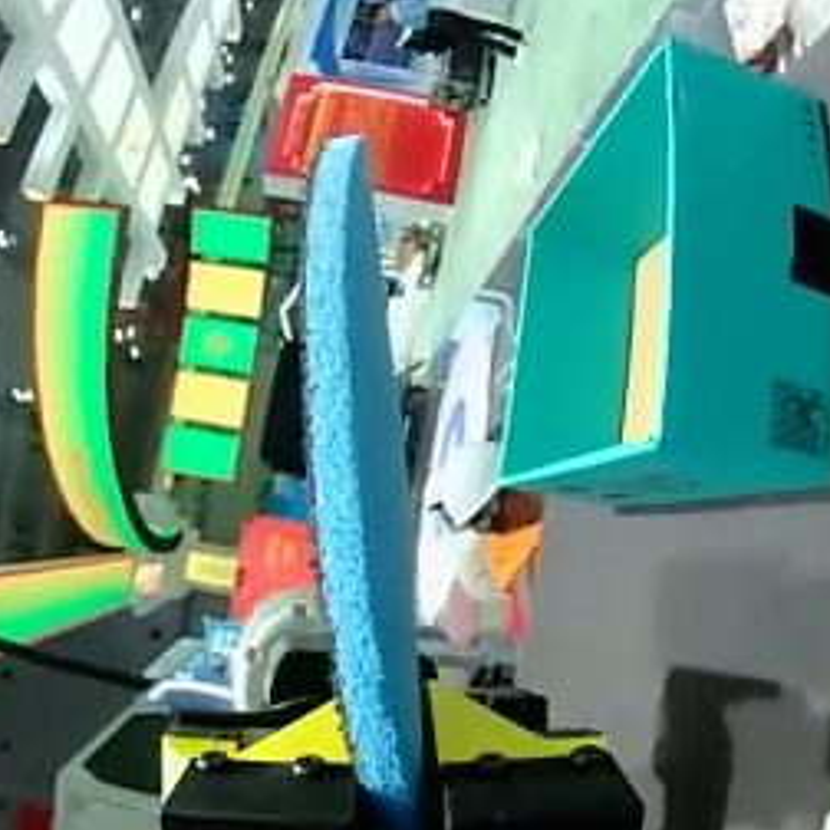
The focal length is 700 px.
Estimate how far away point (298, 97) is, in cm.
756.5
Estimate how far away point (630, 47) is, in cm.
303.9
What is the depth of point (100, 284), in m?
7.390
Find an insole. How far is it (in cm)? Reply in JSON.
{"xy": [357, 502], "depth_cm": 8.7}
